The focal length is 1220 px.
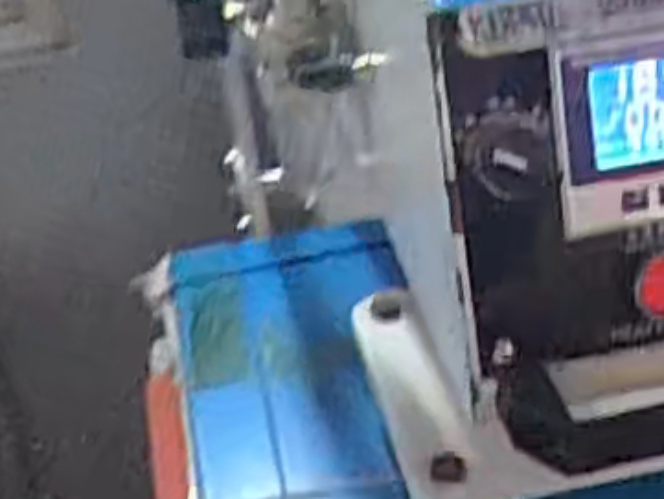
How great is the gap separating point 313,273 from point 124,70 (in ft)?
1.372

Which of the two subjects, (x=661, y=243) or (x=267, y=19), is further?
(x=267, y=19)

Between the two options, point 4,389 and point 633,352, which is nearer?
point 633,352

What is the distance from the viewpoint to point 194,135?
129.6 cm

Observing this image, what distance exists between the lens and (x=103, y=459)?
1.279 m

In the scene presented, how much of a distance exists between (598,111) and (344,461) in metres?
0.340

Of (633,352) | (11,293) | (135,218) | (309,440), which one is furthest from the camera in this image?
(135,218)

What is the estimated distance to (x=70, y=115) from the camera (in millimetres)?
1287

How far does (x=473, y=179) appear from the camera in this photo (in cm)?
44.0

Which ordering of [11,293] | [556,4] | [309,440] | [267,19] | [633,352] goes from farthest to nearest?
[11,293] → [309,440] → [267,19] → [633,352] → [556,4]

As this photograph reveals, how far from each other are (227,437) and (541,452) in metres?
0.324

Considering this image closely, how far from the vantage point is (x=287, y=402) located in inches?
30.50

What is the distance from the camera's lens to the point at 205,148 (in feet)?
4.263

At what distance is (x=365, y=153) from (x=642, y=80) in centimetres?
28.8

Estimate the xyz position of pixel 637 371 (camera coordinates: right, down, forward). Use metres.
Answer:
(0.126, 0.050, 0.492)

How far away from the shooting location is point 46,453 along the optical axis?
126.1cm

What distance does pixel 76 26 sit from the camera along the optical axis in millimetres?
1290

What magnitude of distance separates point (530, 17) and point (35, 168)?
1000 mm

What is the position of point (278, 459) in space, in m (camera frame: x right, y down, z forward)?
(-0.032, 0.126, 0.734)

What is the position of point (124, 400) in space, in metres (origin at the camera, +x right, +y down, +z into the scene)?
(-0.213, 0.156, 1.273)

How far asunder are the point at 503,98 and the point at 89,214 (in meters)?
1.004

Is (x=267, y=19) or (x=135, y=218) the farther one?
(x=135, y=218)

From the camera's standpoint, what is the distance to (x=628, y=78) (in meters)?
0.450
